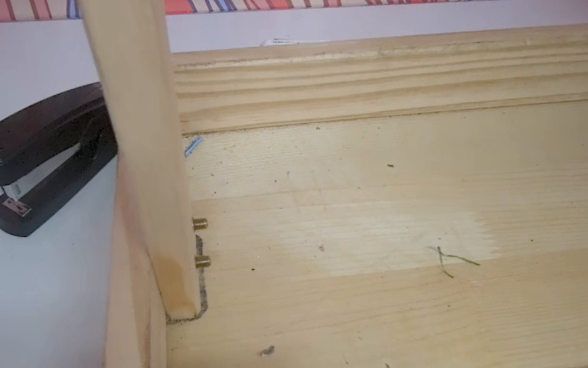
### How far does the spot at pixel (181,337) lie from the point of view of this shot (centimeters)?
about 18 cm

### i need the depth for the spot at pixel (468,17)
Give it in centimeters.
about 43 cm

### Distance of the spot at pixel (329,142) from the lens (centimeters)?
about 28 cm

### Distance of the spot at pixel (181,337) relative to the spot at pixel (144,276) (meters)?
about 0.05 m

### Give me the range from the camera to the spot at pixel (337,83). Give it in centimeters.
about 28 cm

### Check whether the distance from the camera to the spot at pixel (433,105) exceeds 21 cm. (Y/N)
Y

